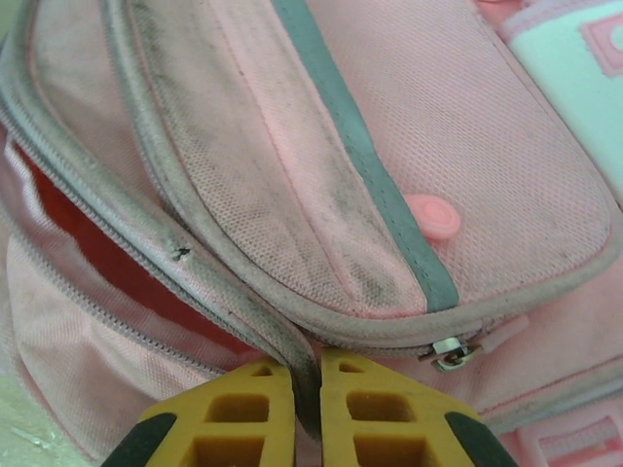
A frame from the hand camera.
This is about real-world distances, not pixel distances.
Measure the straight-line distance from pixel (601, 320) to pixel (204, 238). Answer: 12.3 centimeters
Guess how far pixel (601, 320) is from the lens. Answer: 11.9 centimeters
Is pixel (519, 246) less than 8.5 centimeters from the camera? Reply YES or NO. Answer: NO
